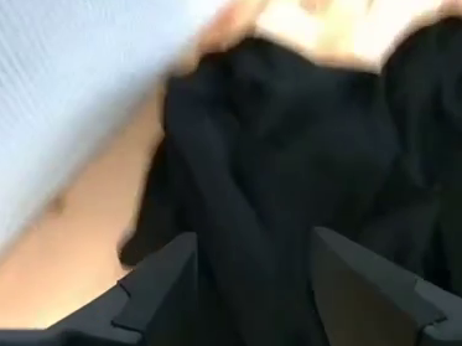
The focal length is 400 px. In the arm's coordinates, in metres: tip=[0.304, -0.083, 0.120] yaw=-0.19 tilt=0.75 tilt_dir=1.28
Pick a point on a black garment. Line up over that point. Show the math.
Black garment: at (434, 156)
Where the gripper would land: (226, 288)
Offset right in the picture ≈ 0.114 m
Offset up in the picture ≈ 0.070 m
Picture right, in the arm's axes = (cos(yaw), sin(yaw)) = (cos(-0.19), sin(-0.19)) = (0.982, -0.189)
Picture up, in the arm's axes = (-sin(yaw), cos(yaw)) = (0.189, 0.982)
Move = offset right · picture right + offset up · picture up = 0.114 · (0.982, -0.189) + 0.070 · (0.189, 0.982) = (0.125, 0.047) m
Goal = tip + move = (0.304, -0.083) + (0.125, 0.047) = (0.429, -0.036) m
Length of the move = √(0.125² + 0.047²) = 0.134 m
Lined up to begin with (within 0.02 m)? 0.134 ≥ 0.02, so no
